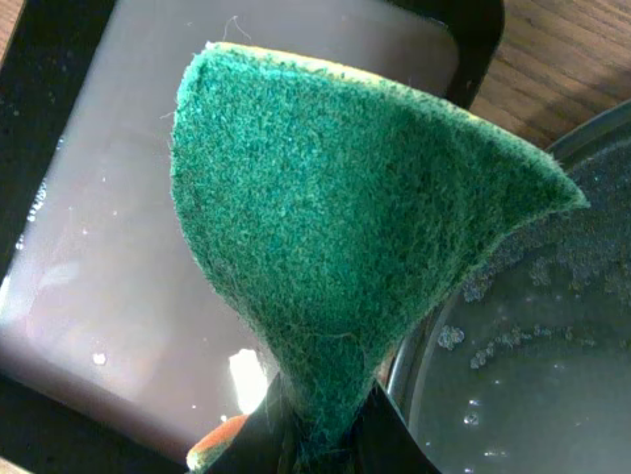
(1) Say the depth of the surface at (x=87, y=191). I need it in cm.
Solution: Around 22.3 centimeters.
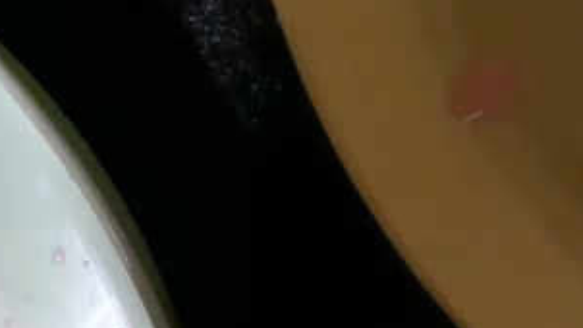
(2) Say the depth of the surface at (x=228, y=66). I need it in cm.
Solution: Around 8.6 centimeters.
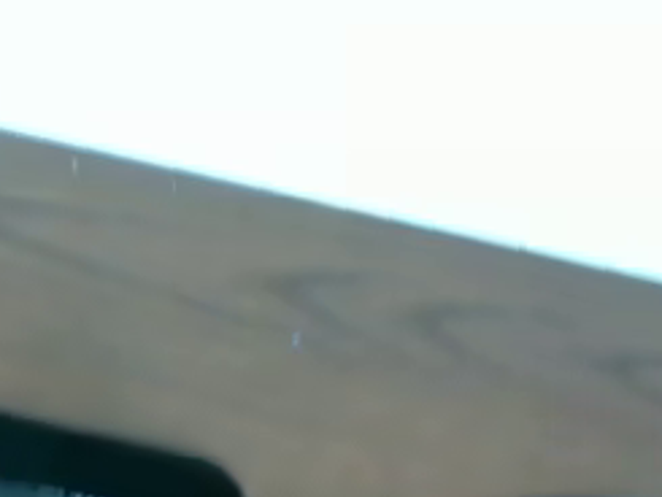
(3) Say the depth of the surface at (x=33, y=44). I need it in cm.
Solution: Around 55.0 centimeters.
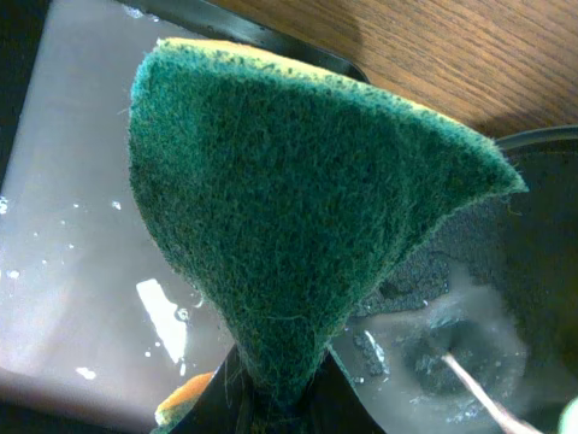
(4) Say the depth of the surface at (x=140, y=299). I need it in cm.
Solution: Around 24.3 centimeters.
